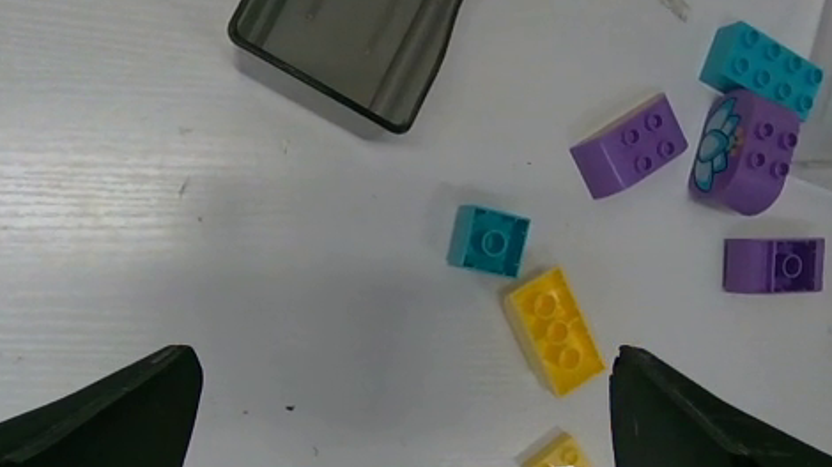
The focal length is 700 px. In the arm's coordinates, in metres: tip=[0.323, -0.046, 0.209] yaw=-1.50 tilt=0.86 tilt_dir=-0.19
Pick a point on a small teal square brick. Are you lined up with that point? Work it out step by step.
Small teal square brick: at (487, 244)
Spot straight below the gripper: (284, 298)
Offset right in the picture ≈ 0.099 m
Offset up in the picture ≈ 0.027 m
Picture right, in the arm's axes = (cos(yaw), sin(yaw)) = (cos(-1.50), sin(-1.50)) = (0.071, -0.997)
Picture up, in the arm's axes = (-sin(yaw), cos(yaw)) = (0.997, 0.071)
Move = offset right × picture right + offset up × picture up = 0.099 × (0.071, -0.997) + 0.027 × (0.997, 0.071) = (0.034, -0.097) m
Target = tip + move = (0.323, -0.046) + (0.034, -0.097) = (0.357, -0.143) m
Distance to move = √(0.034² + (-0.097)²) = 0.103 m
Lined up (within 0.02 m)? 0.103 ≥ 0.02, so no
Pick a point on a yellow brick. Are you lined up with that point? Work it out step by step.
Yellow brick: at (549, 326)
Spot straight below the gripper: (284, 298)
Offset right in the picture ≈ 0.131 m
Offset up in the picture ≈ -0.014 m
Picture right, in the arm's axes = (cos(yaw), sin(yaw)) = (cos(-1.50), sin(-1.50)) = (0.071, -0.997)
Picture up, in the arm's axes = (-sin(yaw), cos(yaw)) = (0.997, 0.071)
Move = offset right × picture right + offset up × picture up = 0.131 × (0.071, -0.997) + (-0.014) × (0.997, 0.071) = (-0.005, -0.132) m
Target = tip + move = (0.323, -0.046) + (-0.005, -0.132) = (0.318, -0.178) m
Distance to move = √((-0.005)² + (-0.132)²) = 0.132 m
Lined up (within 0.02 m)? 0.132 ≥ 0.02, so no
